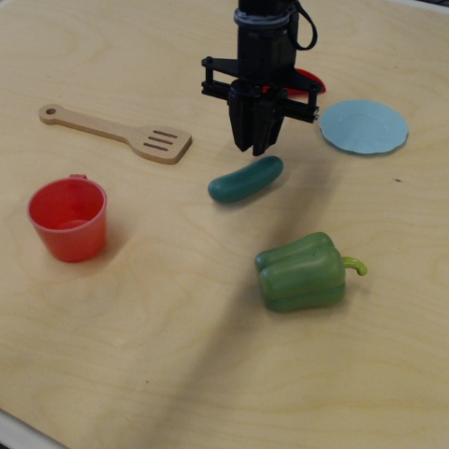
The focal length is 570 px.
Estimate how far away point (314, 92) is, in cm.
41.2
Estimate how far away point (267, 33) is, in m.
0.402
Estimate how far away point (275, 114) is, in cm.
43.7
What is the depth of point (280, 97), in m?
0.434
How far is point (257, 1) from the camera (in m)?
0.394
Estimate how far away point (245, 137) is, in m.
0.471
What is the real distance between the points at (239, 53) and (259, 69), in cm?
1.9
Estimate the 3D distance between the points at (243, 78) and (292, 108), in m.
0.043
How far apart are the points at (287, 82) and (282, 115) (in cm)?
2.7
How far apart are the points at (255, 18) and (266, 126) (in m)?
0.082
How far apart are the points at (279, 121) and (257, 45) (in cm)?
7.1
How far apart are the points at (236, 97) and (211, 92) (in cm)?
3.1
